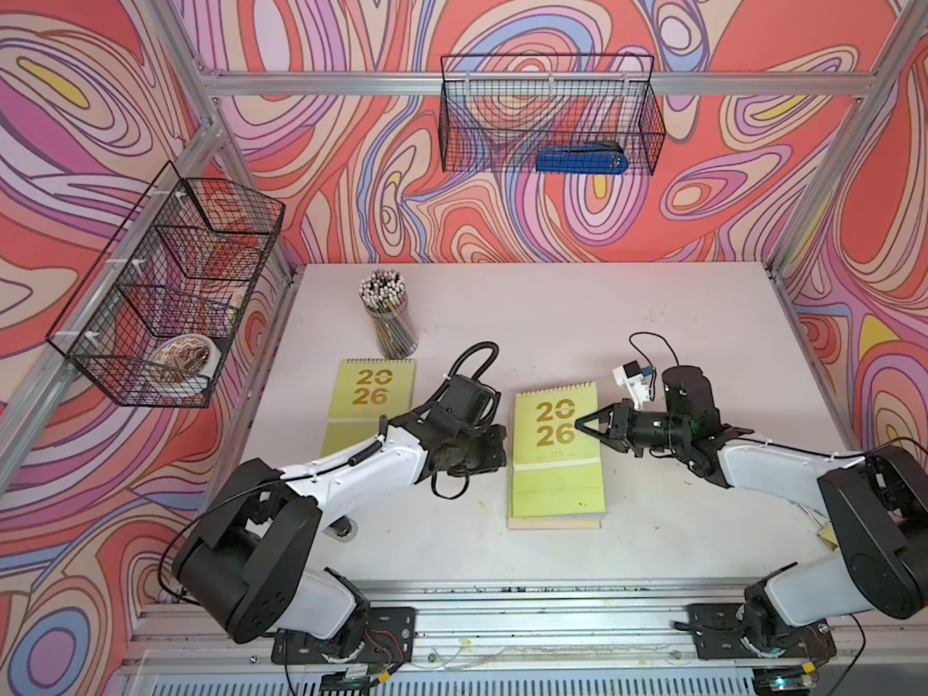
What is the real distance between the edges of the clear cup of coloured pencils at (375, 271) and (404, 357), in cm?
19.3
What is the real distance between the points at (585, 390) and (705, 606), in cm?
36.7
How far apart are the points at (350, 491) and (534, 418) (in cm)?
44.1
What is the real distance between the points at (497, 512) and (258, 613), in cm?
48.3
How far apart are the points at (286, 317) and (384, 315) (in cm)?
32.6
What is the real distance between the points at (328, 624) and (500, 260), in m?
0.846
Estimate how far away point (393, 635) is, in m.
0.744
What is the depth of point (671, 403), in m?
0.745
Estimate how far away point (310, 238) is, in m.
1.201
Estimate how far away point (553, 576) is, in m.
0.795
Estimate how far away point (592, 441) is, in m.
0.831
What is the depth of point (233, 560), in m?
0.447
